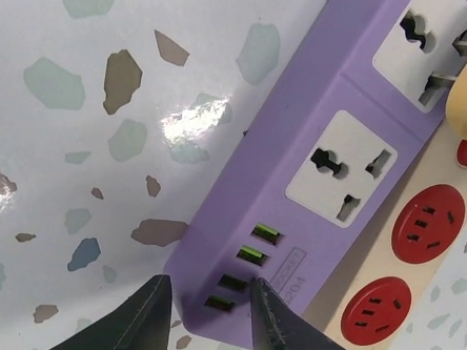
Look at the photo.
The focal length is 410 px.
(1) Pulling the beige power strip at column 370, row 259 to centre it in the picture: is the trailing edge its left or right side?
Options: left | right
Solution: right
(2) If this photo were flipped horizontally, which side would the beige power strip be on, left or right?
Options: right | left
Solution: left
